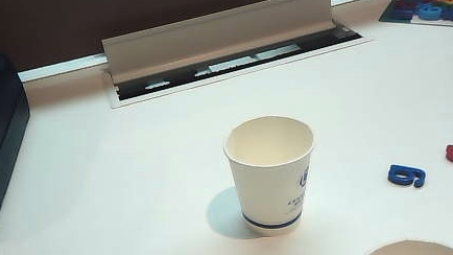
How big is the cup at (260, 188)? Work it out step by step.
True size ≈ 10.1 cm
Edge pixels: (254, 230), (273, 116)
Size in the image = sqrt((273 - 254)^2 + (230 - 116)^2) = 116 px
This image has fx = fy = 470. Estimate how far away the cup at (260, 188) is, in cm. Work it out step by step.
Depth = focal length * true size / size in the image = 470 * 10.1 / 116 = 40.9 cm
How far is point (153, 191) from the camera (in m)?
0.484
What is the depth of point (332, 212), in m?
0.426
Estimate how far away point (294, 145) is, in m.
0.405
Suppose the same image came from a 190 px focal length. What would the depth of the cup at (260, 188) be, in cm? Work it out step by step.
Depth = focal length * true size / size in the image = 190 * 10.1 / 116 = 16.5 cm
